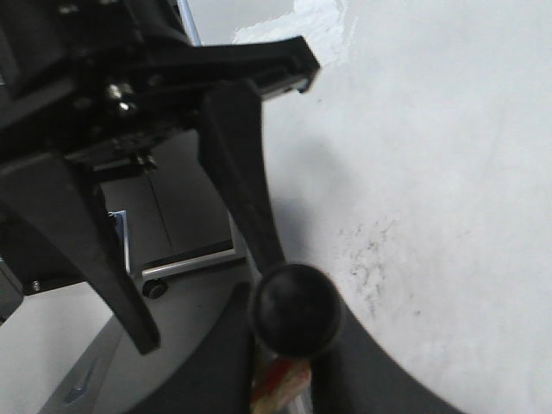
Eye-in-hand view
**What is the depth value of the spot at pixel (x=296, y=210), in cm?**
Approx. 30.2 cm

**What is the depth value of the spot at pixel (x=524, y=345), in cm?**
Approx. 16.8 cm

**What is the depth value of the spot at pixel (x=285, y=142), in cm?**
Approx. 34.3 cm

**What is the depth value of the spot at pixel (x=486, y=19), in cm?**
Approx. 22.9 cm

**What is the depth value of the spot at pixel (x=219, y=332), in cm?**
Approx. 8.7 cm

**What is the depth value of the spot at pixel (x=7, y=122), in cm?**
Approx. 12.7 cm

